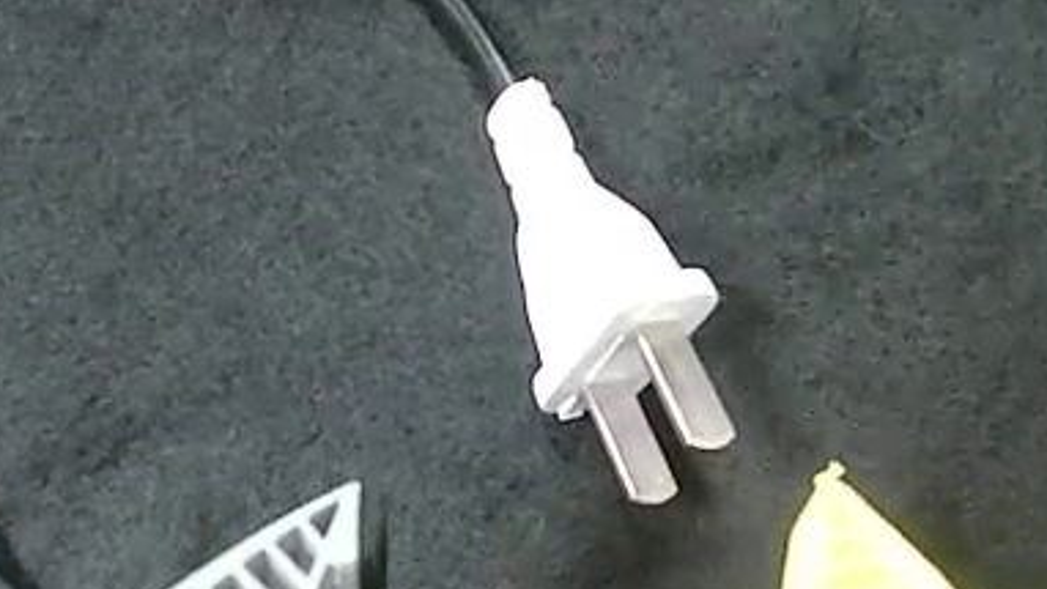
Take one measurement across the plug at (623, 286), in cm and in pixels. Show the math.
Actual size ≈ 2.1 cm
Edges: (528, 302), (701, 273)
Size in the image = √((701 − 528)² + (302 − 273)²) = 175 px
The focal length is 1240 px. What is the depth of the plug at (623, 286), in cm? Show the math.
Distance from the camera = focal length × actual size / size in the image = 1240 × 2.1 / 175 = 14.9 cm
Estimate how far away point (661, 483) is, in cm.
14.1
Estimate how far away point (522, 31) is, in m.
0.166
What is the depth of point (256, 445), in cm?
16.1
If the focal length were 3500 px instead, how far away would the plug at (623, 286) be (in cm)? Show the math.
Distance from the camera = focal length × actual size / size in the image = 3500 × 2.1 / 175 = 42.0 cm
